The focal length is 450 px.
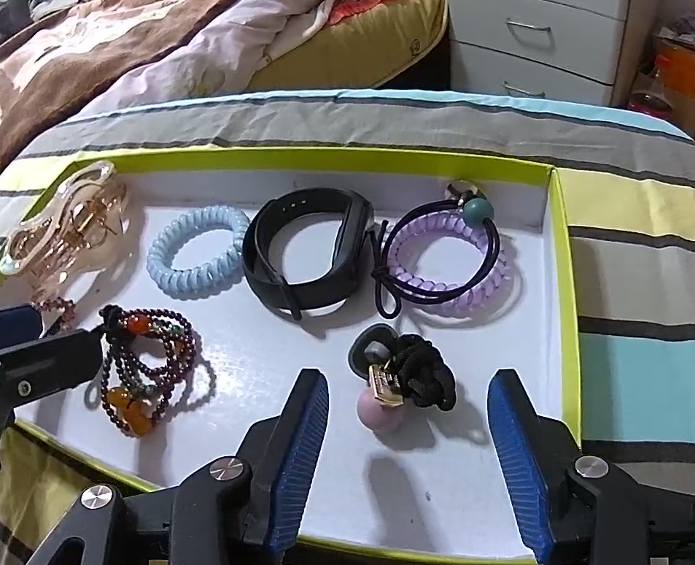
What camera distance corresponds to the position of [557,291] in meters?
0.139

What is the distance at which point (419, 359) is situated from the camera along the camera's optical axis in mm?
138

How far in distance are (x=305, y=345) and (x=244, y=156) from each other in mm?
100

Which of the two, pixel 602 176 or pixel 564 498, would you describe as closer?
pixel 564 498

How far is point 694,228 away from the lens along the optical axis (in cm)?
17.5

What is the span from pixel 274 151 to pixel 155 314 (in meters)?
0.091

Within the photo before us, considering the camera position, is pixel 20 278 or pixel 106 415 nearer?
pixel 106 415

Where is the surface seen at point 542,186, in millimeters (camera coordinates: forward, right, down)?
(174, 82, -41)

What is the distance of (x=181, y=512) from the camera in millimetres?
68

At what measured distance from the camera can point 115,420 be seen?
15.5 centimetres

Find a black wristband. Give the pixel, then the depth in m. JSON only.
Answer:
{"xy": [310, 247], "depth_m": 0.201}

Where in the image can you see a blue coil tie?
(197, 251)

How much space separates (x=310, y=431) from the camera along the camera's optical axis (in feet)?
0.338

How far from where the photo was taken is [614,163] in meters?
0.212

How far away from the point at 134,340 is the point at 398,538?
0.134 m

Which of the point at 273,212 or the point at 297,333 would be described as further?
the point at 273,212

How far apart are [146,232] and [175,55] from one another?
1.509 feet

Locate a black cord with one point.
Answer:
(445, 255)

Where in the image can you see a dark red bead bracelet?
[153, 371]

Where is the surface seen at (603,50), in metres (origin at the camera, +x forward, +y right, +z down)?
(0.653, 0.463, -0.434)

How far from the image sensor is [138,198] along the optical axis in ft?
0.802
